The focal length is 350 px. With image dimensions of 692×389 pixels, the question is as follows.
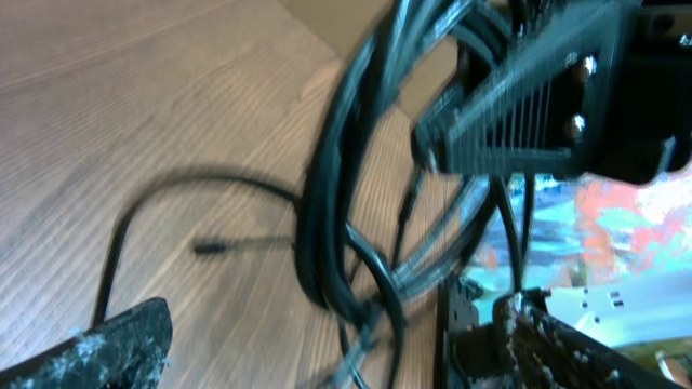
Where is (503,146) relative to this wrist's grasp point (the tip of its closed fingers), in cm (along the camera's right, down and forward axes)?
(5.6, -5.1, 2.9)

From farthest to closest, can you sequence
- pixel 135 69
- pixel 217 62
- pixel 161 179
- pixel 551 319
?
pixel 217 62 > pixel 135 69 > pixel 161 179 > pixel 551 319

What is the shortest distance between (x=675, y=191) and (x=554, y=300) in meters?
0.751

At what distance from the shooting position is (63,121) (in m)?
0.348

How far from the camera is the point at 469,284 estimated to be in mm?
604

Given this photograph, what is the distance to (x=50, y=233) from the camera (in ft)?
0.957

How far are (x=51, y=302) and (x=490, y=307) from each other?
589 mm

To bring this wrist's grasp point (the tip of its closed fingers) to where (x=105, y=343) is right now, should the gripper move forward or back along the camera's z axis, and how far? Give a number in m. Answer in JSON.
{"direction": "back", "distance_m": 0.026}

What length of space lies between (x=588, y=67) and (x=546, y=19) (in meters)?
0.022

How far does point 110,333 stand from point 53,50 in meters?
0.454

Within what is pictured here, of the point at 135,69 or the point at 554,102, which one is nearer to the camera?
the point at 554,102

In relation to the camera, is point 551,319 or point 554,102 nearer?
point 551,319

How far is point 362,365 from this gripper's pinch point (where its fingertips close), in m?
0.364

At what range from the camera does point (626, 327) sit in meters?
0.345

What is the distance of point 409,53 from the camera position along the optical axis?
0.291ft

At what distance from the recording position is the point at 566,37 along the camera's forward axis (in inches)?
4.50

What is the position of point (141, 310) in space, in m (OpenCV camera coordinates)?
(-0.048, 0.027, 0.082)

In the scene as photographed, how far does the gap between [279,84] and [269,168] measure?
0.194m

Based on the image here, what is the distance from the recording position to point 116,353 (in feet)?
0.238

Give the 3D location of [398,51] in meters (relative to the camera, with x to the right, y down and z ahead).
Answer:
(0.013, -0.035, 0.086)

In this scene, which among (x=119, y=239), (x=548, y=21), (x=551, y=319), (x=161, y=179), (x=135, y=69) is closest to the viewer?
(x=551, y=319)

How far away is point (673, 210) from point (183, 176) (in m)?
1.130

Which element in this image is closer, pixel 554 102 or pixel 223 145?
pixel 554 102

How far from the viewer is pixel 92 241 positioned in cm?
30.8

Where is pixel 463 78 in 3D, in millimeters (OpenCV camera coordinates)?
(40, -40, 121)

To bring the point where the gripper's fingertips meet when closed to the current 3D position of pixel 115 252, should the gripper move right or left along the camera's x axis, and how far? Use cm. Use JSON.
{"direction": "left", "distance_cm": 20.9}

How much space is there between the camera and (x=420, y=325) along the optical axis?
51.2 centimetres
